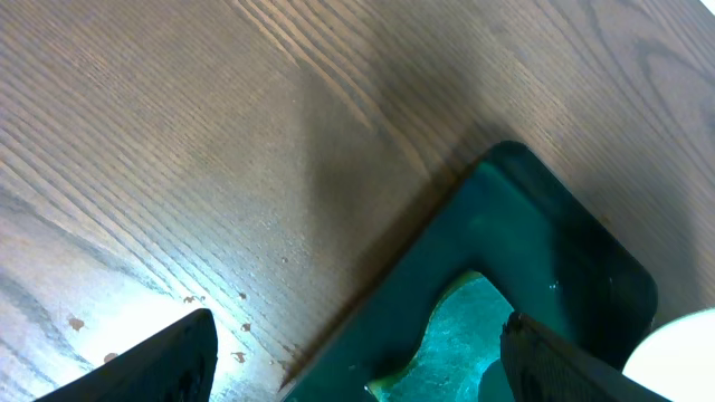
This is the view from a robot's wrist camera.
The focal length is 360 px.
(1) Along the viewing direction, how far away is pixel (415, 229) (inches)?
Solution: 11.2
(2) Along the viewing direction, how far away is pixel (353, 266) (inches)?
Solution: 10.6
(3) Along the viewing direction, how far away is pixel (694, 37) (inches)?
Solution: 14.4
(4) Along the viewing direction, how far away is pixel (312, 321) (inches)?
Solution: 10.2
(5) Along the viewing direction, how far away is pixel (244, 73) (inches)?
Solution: 10.4
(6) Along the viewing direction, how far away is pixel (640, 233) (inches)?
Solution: 13.1
